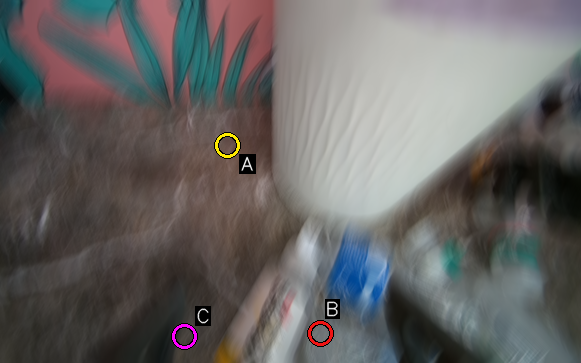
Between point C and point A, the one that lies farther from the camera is point A.
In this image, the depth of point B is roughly 16.4 centimetres.
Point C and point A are 25.0 centimetres apart.
